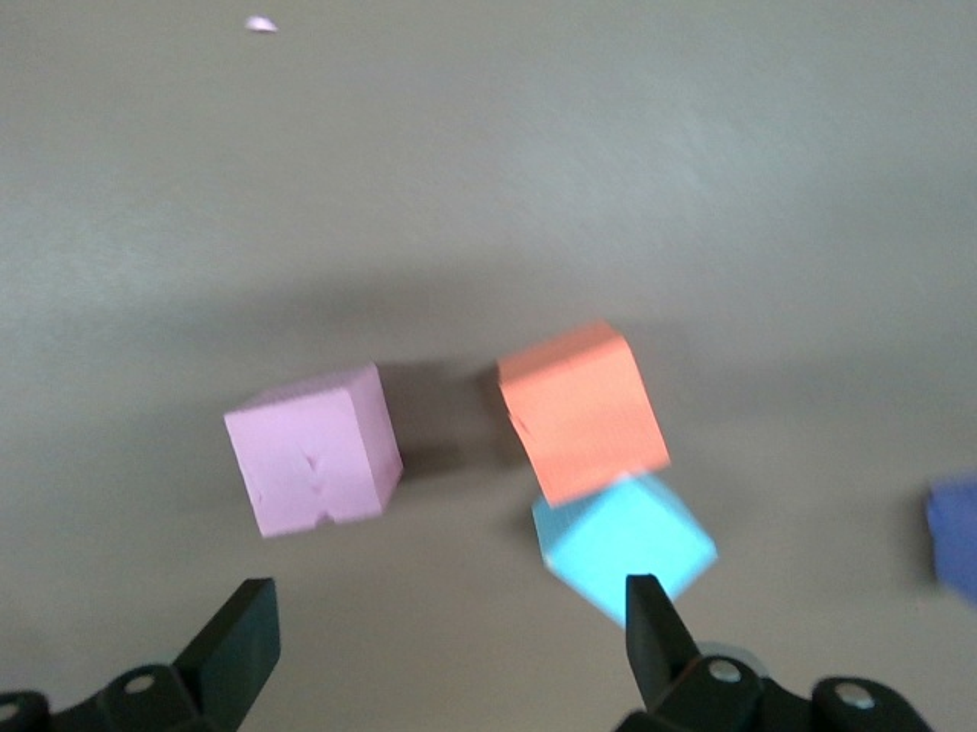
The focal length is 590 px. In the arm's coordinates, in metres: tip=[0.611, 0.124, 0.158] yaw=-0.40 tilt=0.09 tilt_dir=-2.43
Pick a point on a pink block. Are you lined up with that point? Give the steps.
Pink block: pixel (313, 443)
Spot straight below the gripper: (481, 418)
Error right in the picture ≈ -0.074 m
Error up in the picture ≈ 0.006 m, after correcting for the viewing angle (in raw pixels, the point is below the landing spot)
Picture right, in the arm's axes = (cos(yaw), sin(yaw)) = (cos(-0.40), sin(-0.40)) = (0.921, -0.389)
Picture up, in the arm's axes = (-sin(yaw), cos(yaw)) = (0.389, 0.921)
Move = error right × picture right + error up × picture up = -0.074 × (0.921, -0.389) + 0.006 × (0.389, 0.921) = (-0.066, 0.034) m
New position = tip + move = (0.611, 0.124) + (-0.066, 0.034) = (0.545, 0.158) m
Length of the move = √((-0.066)² + 0.034²) = 0.074 m
Lined up (within 0.02 m)? 0.074 ≥ 0.02, so no
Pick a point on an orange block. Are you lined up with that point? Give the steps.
Orange block: pixel (582, 415)
Spot straight below the gripper: (481, 418)
Error right in the picture ≈ 0.048 m
Error up in the picture ≈ 0.018 m
Picture right, in the arm's axes = (cos(yaw), sin(yaw)) = (cos(-0.40), sin(-0.40)) = (0.921, -0.389)
Picture up, in the arm's axes = (-sin(yaw), cos(yaw)) = (0.389, 0.921)
Move = error right × picture right + error up × picture up = 0.048 × (0.921, -0.389) + 0.018 × (0.389, 0.921) = (0.051, -0.002) m
New position = tip + move = (0.611, 0.124) + (0.051, -0.002) = (0.662, 0.122) m
Length of the move = √(0.051² + (-0.002)²) = 0.051 m
Lined up (within 0.02 m)? 0.051 ≥ 0.02, so no
